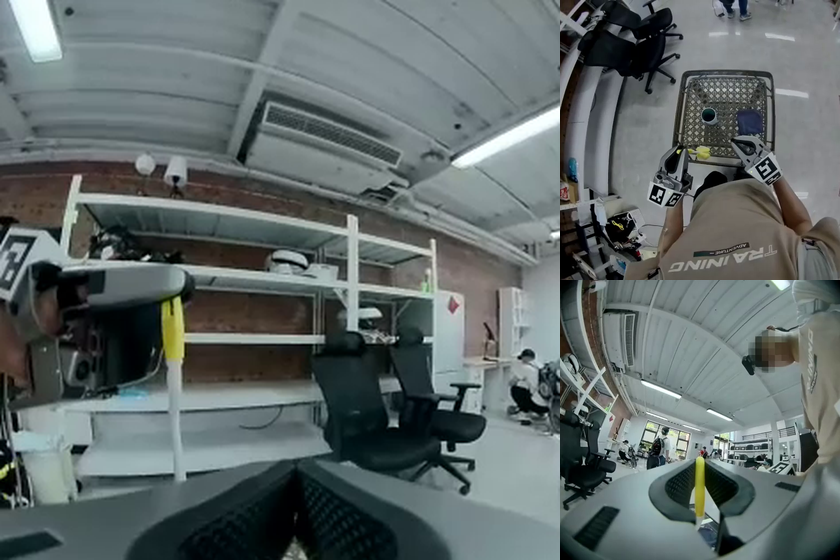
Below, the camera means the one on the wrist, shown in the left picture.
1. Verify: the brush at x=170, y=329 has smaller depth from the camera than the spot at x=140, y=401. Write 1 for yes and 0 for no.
1
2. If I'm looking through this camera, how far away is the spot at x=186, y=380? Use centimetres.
213.0 centimetres
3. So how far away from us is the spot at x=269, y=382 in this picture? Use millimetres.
2288 millimetres
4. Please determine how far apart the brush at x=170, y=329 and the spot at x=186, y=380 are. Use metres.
2.193 metres
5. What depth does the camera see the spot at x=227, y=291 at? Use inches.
93.5 inches
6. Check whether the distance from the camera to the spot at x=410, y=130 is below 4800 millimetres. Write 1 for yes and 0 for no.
1
